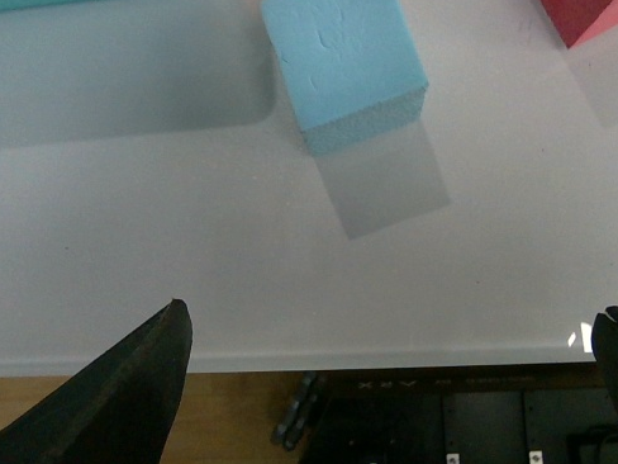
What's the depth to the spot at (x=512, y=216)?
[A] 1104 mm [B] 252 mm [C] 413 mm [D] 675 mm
[B] 252 mm

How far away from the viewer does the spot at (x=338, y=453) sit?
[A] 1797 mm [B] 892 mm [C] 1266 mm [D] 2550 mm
[B] 892 mm

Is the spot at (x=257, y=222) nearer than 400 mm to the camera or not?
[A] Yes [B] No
[A] Yes

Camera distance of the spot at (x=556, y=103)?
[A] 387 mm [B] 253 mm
[B] 253 mm

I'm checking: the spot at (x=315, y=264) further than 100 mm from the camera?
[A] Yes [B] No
[A] Yes

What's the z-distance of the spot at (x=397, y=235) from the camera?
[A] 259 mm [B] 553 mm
[A] 259 mm

